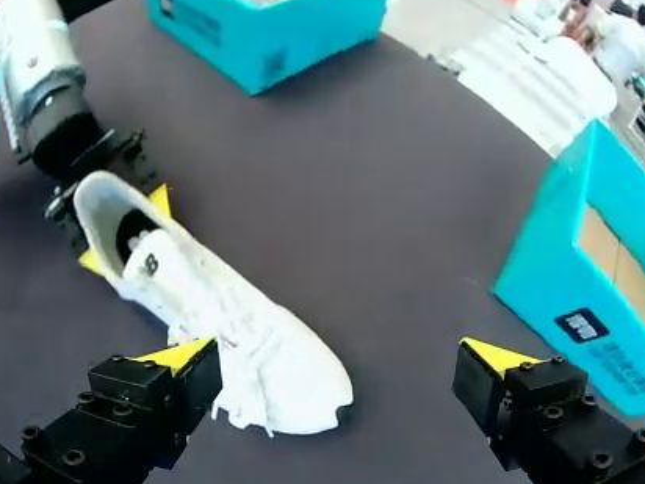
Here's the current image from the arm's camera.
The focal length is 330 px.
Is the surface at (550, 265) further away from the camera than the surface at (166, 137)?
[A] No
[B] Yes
A
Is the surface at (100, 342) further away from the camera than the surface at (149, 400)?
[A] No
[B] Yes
B
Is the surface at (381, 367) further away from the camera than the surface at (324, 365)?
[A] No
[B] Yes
B
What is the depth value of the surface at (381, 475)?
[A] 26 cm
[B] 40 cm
A
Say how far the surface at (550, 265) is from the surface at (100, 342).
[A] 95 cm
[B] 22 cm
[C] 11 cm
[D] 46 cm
D
